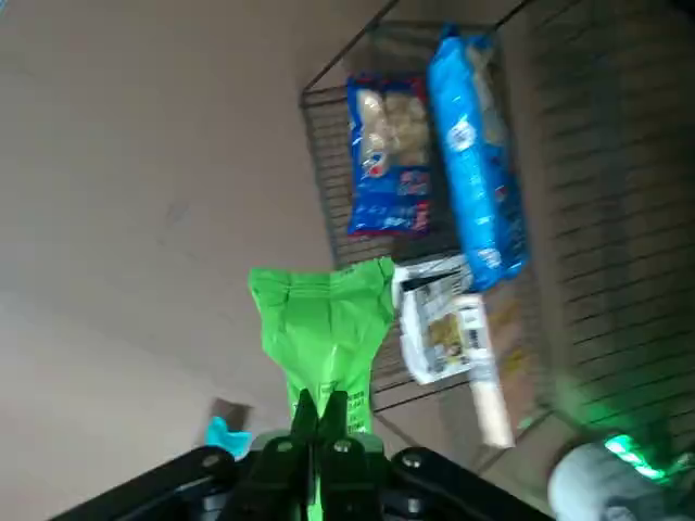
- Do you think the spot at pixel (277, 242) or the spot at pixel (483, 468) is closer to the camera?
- the spot at pixel (277, 242)
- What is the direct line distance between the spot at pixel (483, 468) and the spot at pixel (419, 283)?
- around 33.0 cm
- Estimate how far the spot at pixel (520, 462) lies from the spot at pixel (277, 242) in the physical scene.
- around 50.0 cm
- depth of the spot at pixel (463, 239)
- around 39.6 cm
